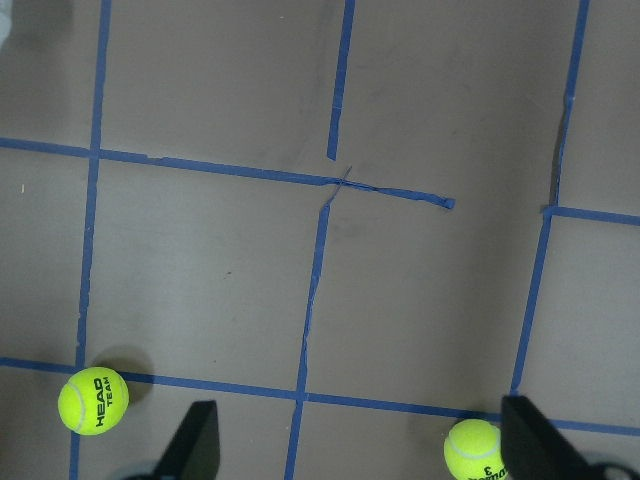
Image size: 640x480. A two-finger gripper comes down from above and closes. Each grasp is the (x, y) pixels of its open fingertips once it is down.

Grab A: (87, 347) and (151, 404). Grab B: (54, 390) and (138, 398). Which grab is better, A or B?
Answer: B

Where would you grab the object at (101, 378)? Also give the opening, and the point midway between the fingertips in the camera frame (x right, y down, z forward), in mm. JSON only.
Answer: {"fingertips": [[65, 369], [128, 426]], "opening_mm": 87, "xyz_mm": [-231, 162, 478]}

